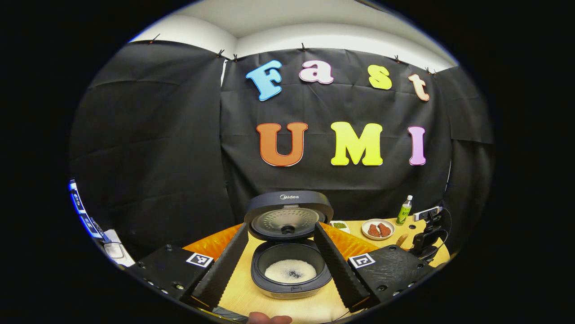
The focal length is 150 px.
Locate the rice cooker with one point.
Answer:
(289, 274)

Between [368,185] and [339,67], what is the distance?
873mm

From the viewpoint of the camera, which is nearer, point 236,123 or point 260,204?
point 260,204

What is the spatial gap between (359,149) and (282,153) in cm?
45.7

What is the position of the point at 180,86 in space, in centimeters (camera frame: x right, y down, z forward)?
(-58.4, -48.2, 52.0)

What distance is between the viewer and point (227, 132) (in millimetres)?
865

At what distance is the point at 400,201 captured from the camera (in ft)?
2.176

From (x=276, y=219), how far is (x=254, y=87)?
0.922 metres

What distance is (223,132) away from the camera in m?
0.864

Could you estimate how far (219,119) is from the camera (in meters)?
0.855

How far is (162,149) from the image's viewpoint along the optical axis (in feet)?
1.662

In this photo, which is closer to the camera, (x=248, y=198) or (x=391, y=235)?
(x=391, y=235)

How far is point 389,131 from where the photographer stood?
70.2 cm

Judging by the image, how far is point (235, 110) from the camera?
85.2cm

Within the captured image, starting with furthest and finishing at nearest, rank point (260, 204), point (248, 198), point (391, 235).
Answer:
point (248, 198) > point (391, 235) > point (260, 204)

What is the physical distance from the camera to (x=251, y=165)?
0.881 metres

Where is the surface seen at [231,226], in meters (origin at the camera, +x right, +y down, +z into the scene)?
(-0.406, 0.529, 0.914)

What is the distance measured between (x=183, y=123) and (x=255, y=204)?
68.2cm
